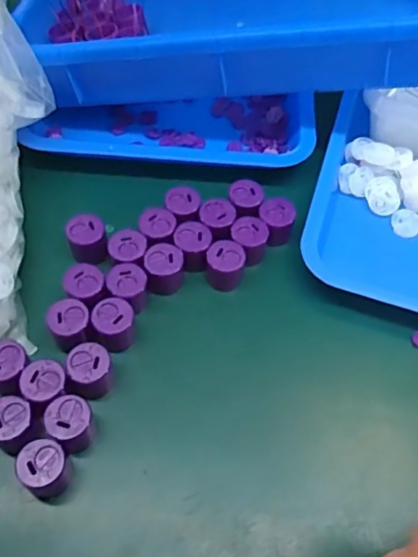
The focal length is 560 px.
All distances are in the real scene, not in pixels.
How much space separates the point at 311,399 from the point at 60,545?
0.191 metres

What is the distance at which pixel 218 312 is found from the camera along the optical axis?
439 millimetres

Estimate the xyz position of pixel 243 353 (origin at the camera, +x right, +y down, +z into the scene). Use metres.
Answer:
(0.027, 0.056, 0.428)

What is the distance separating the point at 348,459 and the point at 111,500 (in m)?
0.158

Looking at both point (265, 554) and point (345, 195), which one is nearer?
point (265, 554)

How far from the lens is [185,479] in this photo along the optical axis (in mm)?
367

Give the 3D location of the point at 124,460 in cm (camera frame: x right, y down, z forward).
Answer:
(-5.5, 11.9, 37.5)

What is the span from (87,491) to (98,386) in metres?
0.068

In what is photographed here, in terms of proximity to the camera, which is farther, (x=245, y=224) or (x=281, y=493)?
(x=245, y=224)

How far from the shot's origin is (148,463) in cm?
37.3

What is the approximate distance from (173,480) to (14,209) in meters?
0.225

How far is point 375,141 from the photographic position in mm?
488

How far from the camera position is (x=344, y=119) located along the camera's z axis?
500mm

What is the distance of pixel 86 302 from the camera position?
0.396 metres

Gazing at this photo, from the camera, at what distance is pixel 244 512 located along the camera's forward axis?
1.165 ft

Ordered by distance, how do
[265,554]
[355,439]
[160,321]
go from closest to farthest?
1. [265,554]
2. [355,439]
3. [160,321]

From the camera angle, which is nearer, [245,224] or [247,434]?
[247,434]

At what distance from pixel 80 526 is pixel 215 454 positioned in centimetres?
9.4

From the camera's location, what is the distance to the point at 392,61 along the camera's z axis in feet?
1.335

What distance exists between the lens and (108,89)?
474mm

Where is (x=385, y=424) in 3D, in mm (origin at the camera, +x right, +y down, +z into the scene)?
(125, 103, 398)

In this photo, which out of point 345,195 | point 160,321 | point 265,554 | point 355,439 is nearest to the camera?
point 265,554

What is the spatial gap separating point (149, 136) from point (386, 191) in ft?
0.710
